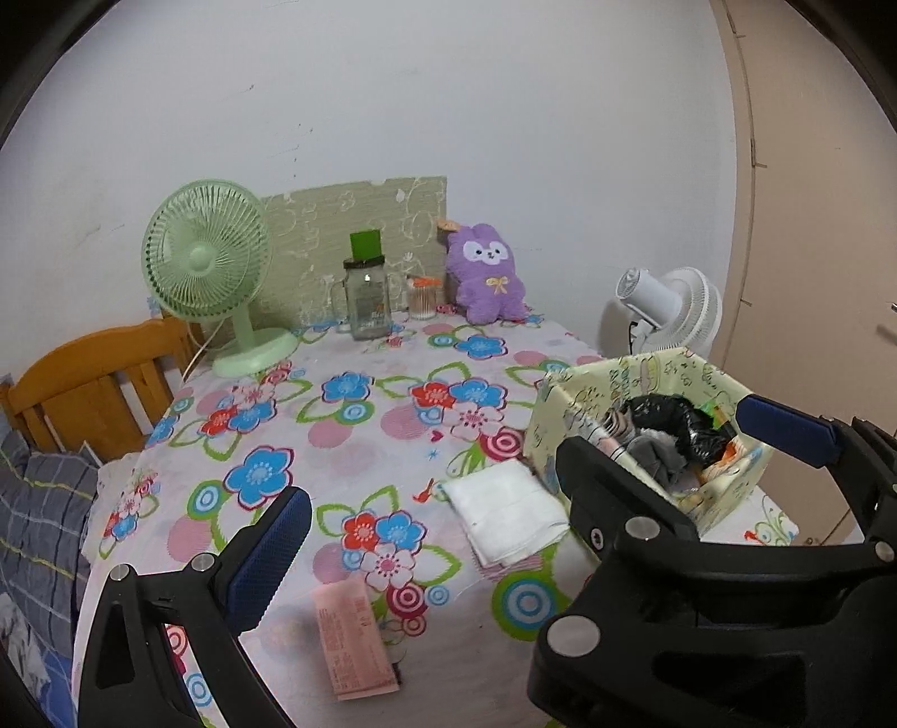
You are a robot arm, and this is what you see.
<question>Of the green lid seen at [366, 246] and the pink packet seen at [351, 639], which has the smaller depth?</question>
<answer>pink packet</answer>
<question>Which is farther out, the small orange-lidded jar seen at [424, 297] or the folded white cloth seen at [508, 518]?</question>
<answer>small orange-lidded jar</answer>
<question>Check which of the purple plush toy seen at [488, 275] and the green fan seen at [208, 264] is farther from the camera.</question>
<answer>purple plush toy</answer>
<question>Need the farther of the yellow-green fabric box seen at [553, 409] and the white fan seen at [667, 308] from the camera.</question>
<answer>white fan</answer>
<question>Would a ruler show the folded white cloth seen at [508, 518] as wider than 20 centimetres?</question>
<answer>No</answer>
